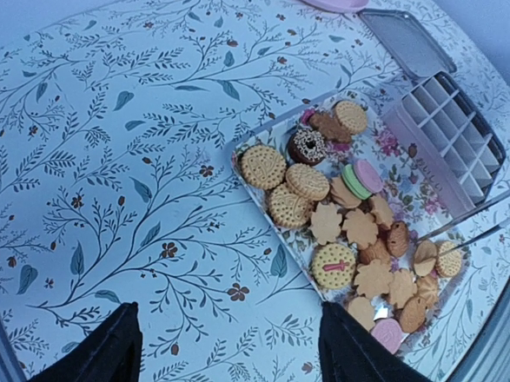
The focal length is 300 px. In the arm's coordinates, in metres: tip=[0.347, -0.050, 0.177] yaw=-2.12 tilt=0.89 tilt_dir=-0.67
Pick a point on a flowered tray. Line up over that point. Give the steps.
Flowered tray: pixel (410, 194)
Where the gripper would land: (203, 306)
Gap right in the picture ≈ 0.255 m
Gap up in the picture ≈ 0.115 m
Picture right, in the arm's axes = (cos(yaw), sin(yaw)) = (cos(-2.12), sin(-2.12)) = (-0.522, -0.853)
Picture up, in the arm's axes = (-sin(yaw), cos(yaw)) = (0.853, -0.522)
Move = gap right · picture right + gap up · picture up = 0.255 · (-0.522, -0.853) + 0.115 · (0.853, -0.522) = (-0.035, -0.278) m
New position = tip + move = (0.347, -0.050) + (-0.035, -0.278) = (0.312, -0.328) m
Distance to move = √((-0.035)² + (-0.278)²) = 0.280 m
Lined up already (within 0.02 m)? 0.280 ≥ 0.02, so no
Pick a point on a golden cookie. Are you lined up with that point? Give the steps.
Golden cookie: pixel (290, 210)
Where the gripper would land: (203, 306)
Gap right in the picture ≈ 0.082 m
Gap up in the picture ≈ 0.090 m
Picture right, in the arm's axes = (cos(yaw), sin(yaw)) = (cos(-2.12), sin(-2.12)) = (-0.522, -0.853)
Picture up, in the arm's axes = (-sin(yaw), cos(yaw)) = (0.853, -0.522)
Move = gap right · picture right + gap up · picture up = 0.082 · (-0.522, -0.853) + 0.090 · (0.853, -0.522) = (0.034, -0.117) m
New position = tip + move = (0.347, -0.050) + (0.034, -0.117) = (0.381, -0.167) m
Distance to move = √(0.034² + (-0.117)²) = 0.122 m
Lined up (within 0.02 m)? 0.122 ≥ 0.02, so no
